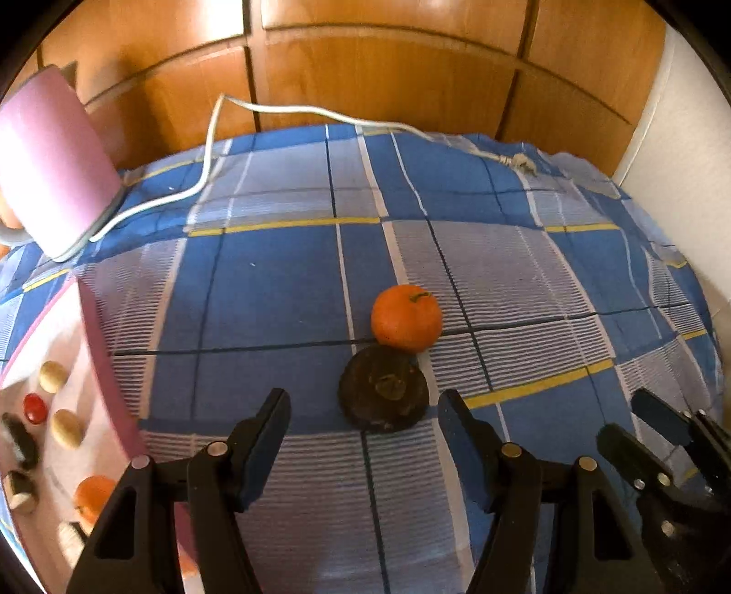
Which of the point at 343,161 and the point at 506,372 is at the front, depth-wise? point at 506,372
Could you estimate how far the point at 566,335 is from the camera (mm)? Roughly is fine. 175
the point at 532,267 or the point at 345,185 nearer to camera point at 532,267
